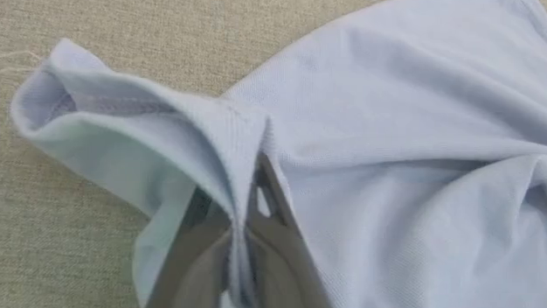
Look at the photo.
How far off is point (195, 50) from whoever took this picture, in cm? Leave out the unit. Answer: 21.1
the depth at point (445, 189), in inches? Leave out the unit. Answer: 7.8
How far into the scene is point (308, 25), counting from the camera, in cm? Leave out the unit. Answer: 24.8
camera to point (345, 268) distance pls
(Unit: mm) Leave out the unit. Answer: 164
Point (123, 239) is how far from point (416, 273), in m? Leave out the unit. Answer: 0.114
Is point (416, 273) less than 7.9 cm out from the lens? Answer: no
